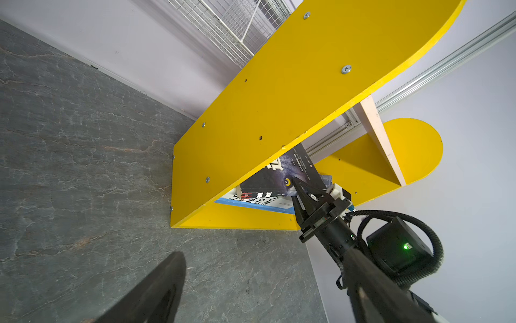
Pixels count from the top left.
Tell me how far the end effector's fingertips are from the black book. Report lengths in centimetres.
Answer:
24.3 centimeters.
